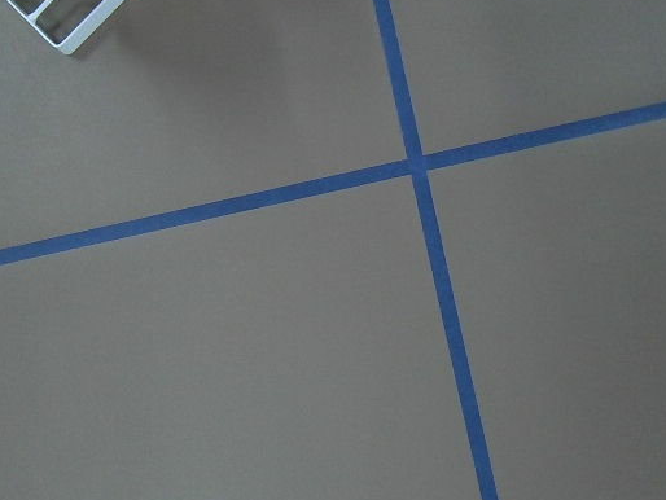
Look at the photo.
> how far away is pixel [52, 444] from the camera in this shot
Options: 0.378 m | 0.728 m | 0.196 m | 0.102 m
0.378 m
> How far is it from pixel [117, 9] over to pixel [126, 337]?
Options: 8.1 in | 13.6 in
8.1 in
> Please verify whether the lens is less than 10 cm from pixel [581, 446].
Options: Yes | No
No
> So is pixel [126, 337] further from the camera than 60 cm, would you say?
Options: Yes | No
No
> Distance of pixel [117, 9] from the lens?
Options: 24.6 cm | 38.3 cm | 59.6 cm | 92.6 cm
38.3 cm
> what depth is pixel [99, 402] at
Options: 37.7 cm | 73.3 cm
37.7 cm
